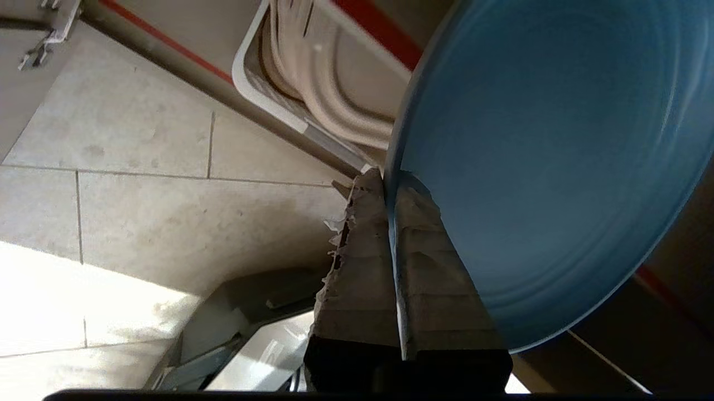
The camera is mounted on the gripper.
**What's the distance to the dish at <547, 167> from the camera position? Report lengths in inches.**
7.9 inches.

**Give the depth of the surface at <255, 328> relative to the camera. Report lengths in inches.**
19.2 inches.

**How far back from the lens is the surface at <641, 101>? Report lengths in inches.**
7.7 inches.

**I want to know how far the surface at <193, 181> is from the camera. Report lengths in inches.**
23.2 inches.

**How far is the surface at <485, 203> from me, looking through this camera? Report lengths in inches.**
7.6 inches.

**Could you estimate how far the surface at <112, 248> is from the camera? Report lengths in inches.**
22.7 inches.

